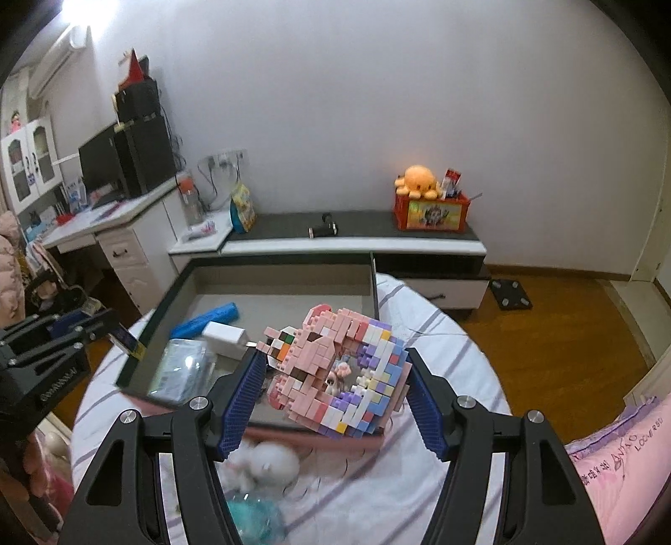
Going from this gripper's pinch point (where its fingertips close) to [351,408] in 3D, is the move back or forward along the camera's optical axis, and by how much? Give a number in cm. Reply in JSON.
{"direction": "back", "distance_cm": 4.3}

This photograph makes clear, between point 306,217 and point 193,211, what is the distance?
1.995ft

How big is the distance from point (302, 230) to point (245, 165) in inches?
18.72

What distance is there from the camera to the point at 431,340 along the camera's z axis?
28.7 cm

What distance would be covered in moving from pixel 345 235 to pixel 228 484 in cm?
102.2

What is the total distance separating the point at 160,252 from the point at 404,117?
1288 mm

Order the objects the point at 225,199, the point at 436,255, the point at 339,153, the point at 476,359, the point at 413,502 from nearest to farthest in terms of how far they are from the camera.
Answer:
the point at 413,502
the point at 476,359
the point at 436,255
the point at 339,153
the point at 225,199

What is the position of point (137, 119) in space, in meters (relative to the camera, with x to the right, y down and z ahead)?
(-0.873, -0.765, 0.735)

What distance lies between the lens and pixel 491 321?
1.16 meters

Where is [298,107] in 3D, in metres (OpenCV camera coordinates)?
(-0.142, -0.819, 0.966)

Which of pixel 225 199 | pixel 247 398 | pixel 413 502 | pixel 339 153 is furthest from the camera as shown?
pixel 225 199

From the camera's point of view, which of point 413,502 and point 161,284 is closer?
point 413,502

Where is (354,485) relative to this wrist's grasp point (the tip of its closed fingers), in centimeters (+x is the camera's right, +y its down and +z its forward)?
(2.0, 13.4, 4.6)

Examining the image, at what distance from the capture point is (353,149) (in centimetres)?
108.7

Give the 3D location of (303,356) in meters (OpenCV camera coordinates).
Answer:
(-0.010, 0.026, 0.095)

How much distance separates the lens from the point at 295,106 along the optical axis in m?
0.96

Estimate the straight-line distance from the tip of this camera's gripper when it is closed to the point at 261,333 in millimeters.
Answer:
203

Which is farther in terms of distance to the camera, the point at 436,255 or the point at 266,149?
the point at 266,149

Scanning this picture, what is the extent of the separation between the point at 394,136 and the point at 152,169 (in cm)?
116.2

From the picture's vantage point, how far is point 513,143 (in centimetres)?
92.8

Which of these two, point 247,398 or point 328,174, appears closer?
point 247,398

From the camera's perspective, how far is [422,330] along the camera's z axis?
0.30 m

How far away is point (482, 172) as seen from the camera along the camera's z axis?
1.07 m

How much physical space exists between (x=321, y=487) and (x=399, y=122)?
127.1 centimetres

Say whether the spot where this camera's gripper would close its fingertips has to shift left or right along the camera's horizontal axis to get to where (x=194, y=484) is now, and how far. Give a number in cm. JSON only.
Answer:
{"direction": "left", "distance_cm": 3.2}

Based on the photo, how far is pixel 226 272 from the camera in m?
0.37

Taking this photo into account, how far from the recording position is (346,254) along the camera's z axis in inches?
13.52
